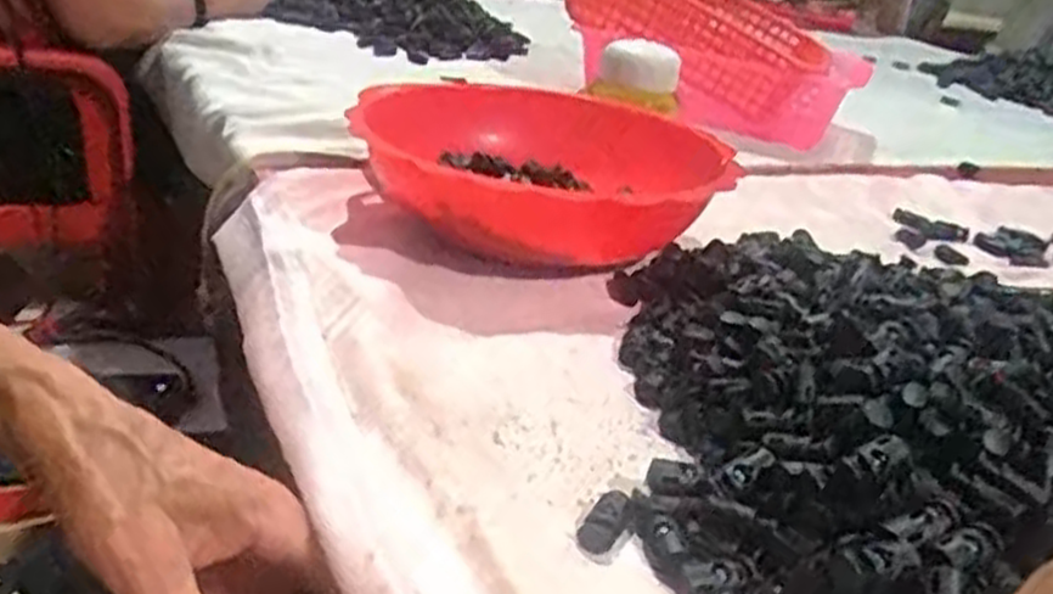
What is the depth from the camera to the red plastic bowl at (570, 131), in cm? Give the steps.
Edges: (355, 136), (738, 163)
Real size across the line of sight ~ 25.6 cm
Apparent size = sqrt((738 - 355)**2 + (163 - 136)**2) = 384 px
Focal length ~ 960 px
Depth = focal length * real size / apparent size = 960 * 25.6 / 384 = 64.0 cm
